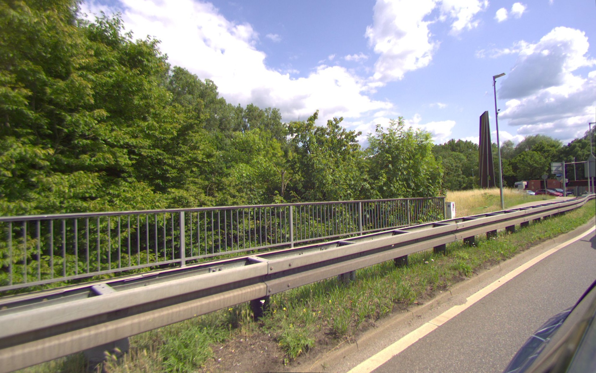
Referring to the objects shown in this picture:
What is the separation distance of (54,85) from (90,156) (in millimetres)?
1470

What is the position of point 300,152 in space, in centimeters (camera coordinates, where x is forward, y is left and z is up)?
(1560, -30, 149)

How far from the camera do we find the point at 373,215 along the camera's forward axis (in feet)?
35.5

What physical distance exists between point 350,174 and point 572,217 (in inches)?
344

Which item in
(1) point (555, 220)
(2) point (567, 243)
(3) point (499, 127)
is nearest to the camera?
(2) point (567, 243)

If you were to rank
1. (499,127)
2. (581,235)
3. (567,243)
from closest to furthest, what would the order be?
1. (567,243)
2. (581,235)
3. (499,127)

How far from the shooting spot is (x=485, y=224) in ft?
20.5

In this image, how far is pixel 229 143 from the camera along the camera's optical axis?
13966 mm

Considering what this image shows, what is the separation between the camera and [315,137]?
15958 millimetres

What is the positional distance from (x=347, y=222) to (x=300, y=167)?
6.63 m

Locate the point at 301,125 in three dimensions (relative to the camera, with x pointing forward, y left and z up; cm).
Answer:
(1467, -35, 261)

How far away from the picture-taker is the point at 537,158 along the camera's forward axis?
7626cm

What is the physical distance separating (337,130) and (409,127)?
404 cm

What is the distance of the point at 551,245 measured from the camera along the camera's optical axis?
7.38 meters

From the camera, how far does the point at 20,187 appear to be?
678 cm

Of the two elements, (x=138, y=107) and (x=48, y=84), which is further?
(x=138, y=107)

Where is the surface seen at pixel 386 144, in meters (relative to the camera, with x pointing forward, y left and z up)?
(10.50, -3.15, 1.27)

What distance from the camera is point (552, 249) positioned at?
23.1 feet

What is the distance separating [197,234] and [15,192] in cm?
550

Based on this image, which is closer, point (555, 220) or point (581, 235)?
point (581, 235)

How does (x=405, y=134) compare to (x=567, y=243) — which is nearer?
(x=567, y=243)

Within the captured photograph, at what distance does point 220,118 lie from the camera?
75314mm

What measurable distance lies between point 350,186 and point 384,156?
4.89 ft
